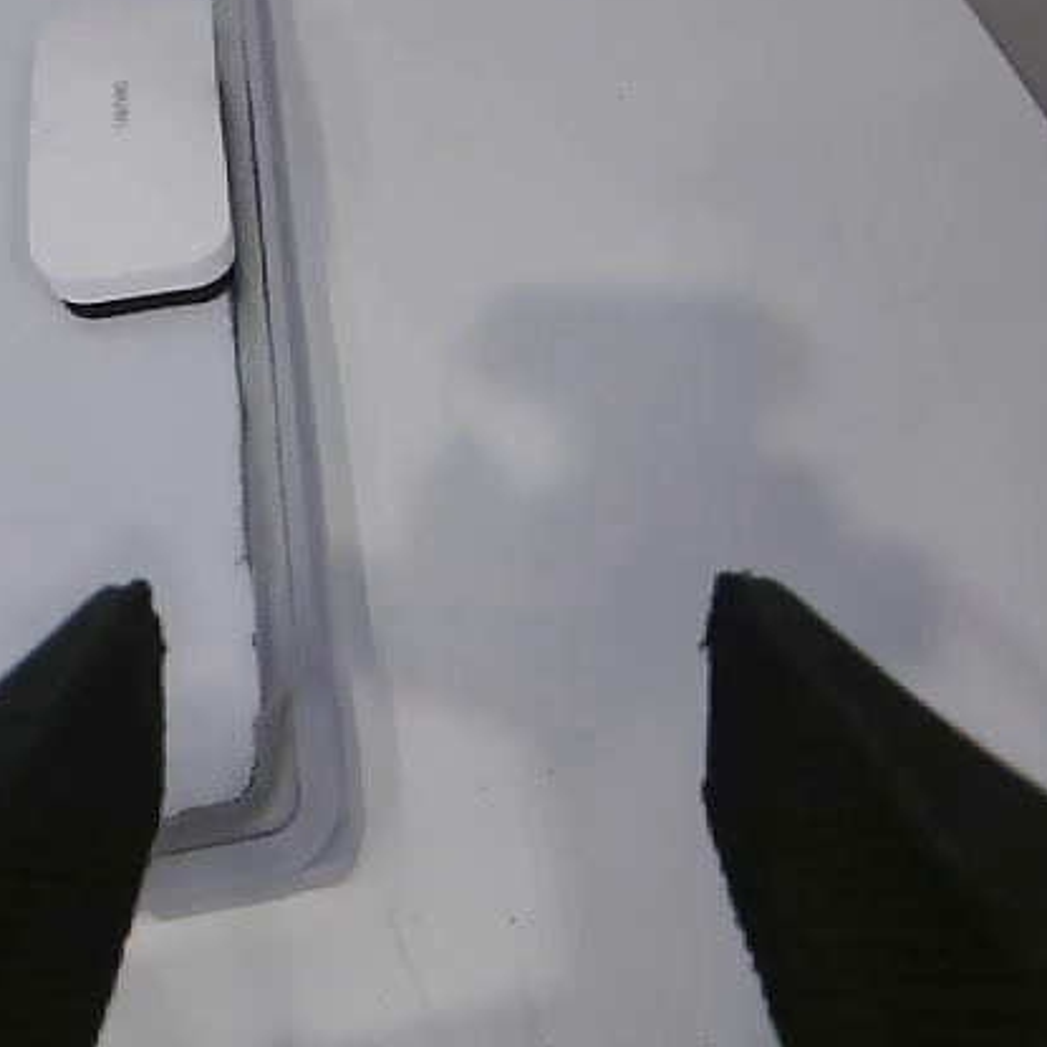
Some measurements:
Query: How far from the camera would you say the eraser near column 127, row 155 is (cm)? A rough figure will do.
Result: 39 cm, roughly.
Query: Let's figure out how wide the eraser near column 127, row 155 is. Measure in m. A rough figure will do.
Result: Probably around 0.06 m.
